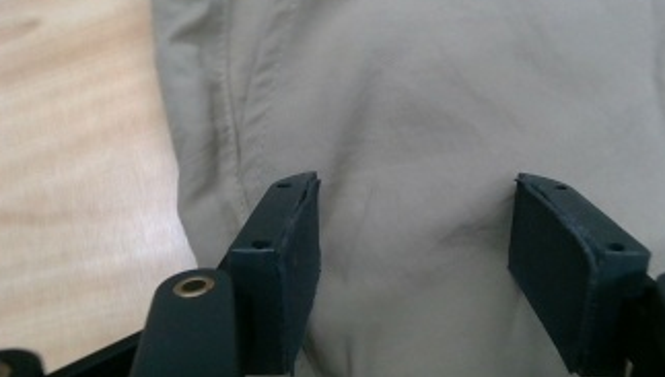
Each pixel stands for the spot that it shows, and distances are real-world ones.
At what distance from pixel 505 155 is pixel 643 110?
3.7 cm

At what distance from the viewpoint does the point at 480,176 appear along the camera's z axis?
9.9 cm

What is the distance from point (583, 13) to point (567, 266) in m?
0.08

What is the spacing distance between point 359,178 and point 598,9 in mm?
81

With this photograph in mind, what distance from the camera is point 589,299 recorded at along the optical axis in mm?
65

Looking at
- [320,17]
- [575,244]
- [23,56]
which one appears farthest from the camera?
[23,56]

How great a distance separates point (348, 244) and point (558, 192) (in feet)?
0.15

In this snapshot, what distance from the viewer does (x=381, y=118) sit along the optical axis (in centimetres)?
10.5

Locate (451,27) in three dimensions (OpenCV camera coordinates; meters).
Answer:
(0.031, -0.042, 0.114)

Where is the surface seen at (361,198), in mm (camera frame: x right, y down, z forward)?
(7, 2, 100)

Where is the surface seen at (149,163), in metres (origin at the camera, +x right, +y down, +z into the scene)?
(-0.048, -0.007, 0.124)

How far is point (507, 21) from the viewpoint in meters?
0.11

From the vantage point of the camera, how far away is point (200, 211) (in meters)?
0.10

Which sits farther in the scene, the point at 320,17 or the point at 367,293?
the point at 320,17

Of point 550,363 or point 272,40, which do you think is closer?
point 550,363

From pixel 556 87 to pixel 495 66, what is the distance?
0.63 inches

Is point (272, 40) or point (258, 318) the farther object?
point (272, 40)

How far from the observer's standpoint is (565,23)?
0.11 meters

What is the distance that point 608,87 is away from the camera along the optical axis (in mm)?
105

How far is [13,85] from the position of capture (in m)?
0.14

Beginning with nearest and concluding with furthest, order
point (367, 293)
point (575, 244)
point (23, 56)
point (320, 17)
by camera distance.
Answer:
point (575, 244)
point (367, 293)
point (320, 17)
point (23, 56)

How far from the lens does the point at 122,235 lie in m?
0.12
